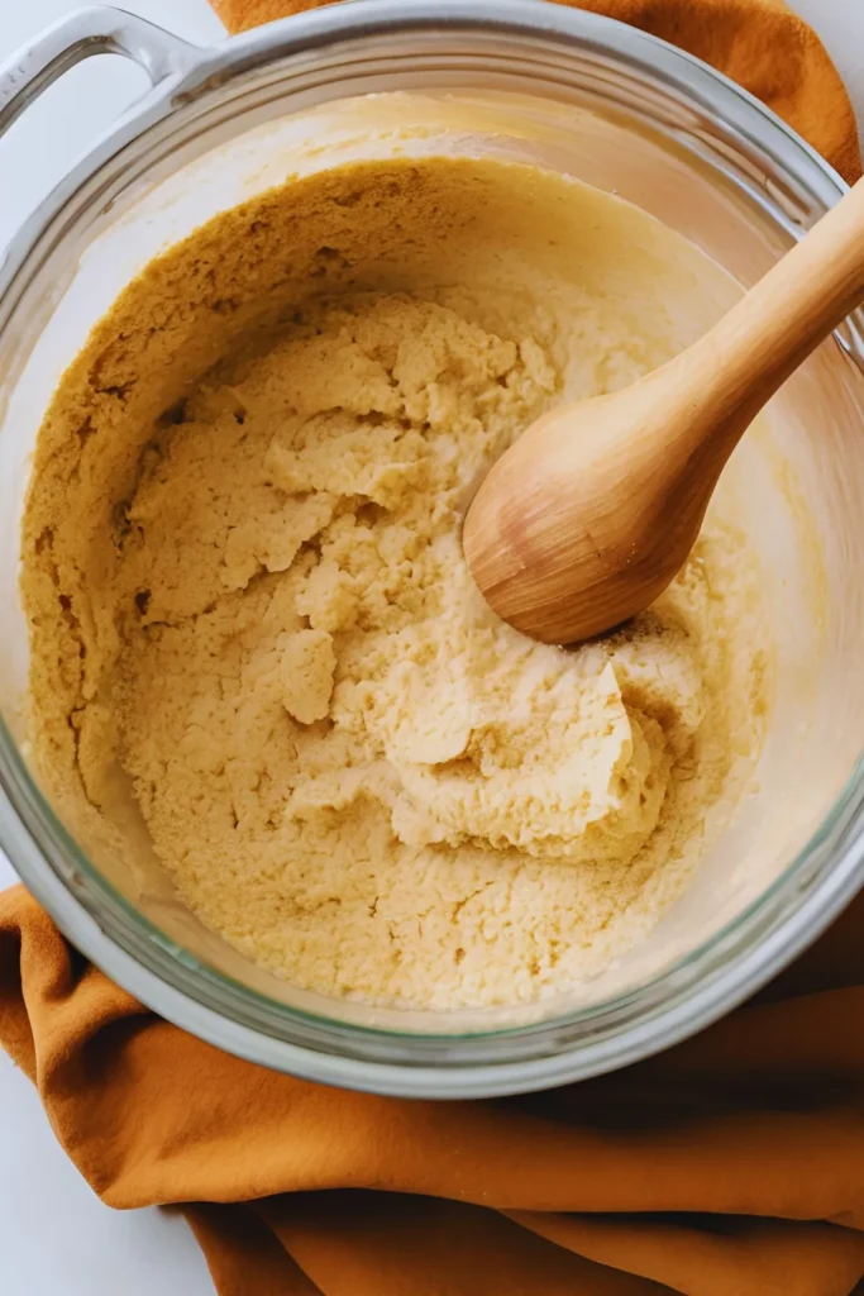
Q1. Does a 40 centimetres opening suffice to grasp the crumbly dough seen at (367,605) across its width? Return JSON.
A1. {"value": true}

